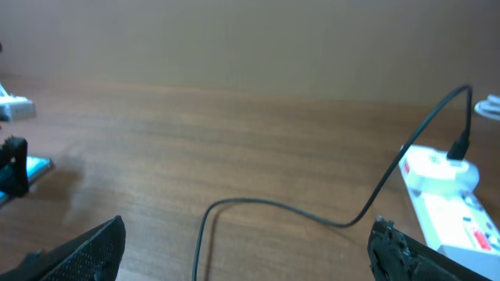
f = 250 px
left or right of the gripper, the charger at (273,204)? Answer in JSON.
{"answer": "right"}
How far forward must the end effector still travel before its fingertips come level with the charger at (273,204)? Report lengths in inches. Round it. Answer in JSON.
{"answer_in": 7}
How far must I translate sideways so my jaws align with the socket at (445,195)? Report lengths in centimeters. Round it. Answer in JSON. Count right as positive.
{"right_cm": 22}
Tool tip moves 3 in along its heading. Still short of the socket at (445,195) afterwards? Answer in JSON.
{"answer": true}
